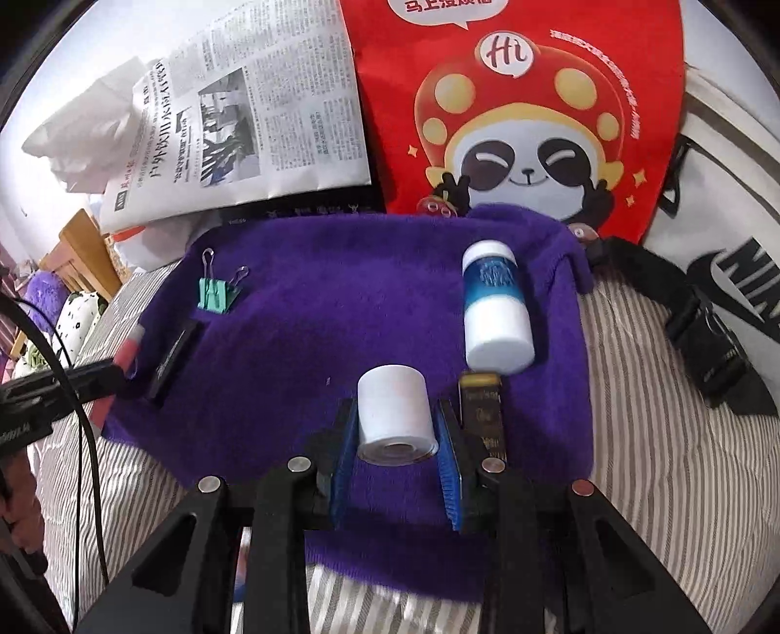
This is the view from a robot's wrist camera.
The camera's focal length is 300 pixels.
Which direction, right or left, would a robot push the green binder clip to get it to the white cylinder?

right

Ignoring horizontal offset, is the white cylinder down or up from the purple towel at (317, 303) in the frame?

down

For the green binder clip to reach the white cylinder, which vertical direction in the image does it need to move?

down

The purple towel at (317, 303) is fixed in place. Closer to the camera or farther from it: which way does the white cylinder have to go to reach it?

farther

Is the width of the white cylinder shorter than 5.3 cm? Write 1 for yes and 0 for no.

1

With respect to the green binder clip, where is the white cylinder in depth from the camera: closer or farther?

closer

